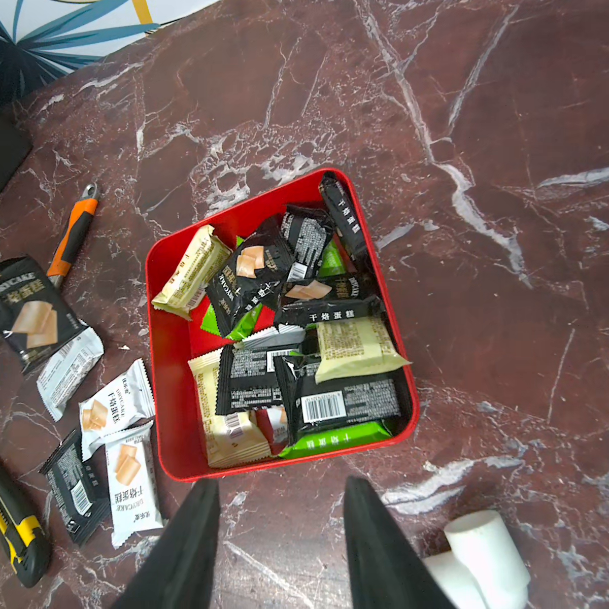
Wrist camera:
Q: Assuming x increases rightward, does the storage box located at <177, 339> have a larger x-coordinate than the image's centre pixel?
A: No
Q: Which direction of camera yaw, left or right, would take the black packet located at <79, 489> farther from the middle of the image?
A: Right
